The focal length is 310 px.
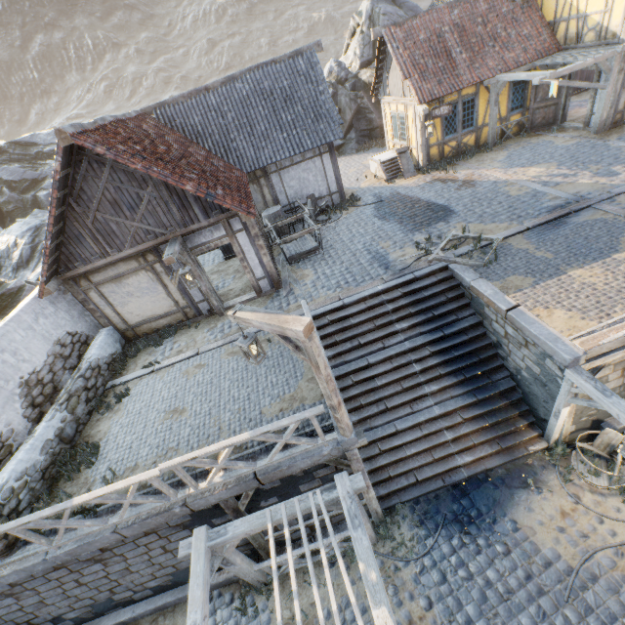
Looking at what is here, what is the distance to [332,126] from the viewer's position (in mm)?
12586

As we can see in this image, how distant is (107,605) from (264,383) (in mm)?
6313

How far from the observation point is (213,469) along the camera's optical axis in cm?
579

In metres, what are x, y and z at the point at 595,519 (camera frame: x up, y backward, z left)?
(-4.39, -6.64, -6.01)

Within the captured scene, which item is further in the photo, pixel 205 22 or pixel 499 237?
pixel 205 22

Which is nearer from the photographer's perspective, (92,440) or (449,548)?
(449,548)

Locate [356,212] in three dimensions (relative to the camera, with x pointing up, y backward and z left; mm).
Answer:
(4464, -13938, -1982)

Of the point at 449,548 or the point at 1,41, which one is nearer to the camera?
the point at 449,548

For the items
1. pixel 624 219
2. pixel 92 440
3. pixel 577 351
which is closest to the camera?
pixel 577 351

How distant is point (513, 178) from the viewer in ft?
40.0

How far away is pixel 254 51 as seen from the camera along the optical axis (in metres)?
61.0

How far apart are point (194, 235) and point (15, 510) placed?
7.39 metres

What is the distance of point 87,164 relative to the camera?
7.44 metres

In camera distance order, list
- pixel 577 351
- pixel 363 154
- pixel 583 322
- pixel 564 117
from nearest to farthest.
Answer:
pixel 577 351 → pixel 583 322 → pixel 564 117 → pixel 363 154

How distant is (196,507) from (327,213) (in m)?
12.5

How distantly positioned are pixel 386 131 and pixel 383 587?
767 inches

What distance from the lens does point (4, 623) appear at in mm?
6988

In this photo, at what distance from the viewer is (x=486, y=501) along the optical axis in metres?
7.40

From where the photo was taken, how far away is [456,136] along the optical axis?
14797mm

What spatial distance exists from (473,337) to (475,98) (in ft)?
39.3

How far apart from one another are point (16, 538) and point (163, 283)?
6.59 metres

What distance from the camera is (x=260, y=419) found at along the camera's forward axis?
22.9 feet

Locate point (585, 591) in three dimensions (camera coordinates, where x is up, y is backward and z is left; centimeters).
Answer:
(-528, -592, -517)
